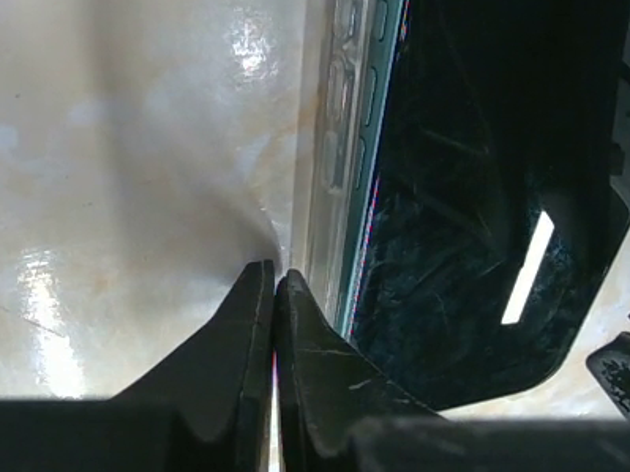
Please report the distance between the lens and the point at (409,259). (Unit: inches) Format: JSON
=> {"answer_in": 5.9}
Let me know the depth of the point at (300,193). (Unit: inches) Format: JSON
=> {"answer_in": 5.6}
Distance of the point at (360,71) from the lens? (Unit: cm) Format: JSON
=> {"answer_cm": 12.2}
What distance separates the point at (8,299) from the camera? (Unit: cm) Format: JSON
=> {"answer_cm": 12.7}
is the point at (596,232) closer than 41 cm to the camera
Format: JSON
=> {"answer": true}
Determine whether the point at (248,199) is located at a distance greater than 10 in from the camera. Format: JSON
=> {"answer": false}
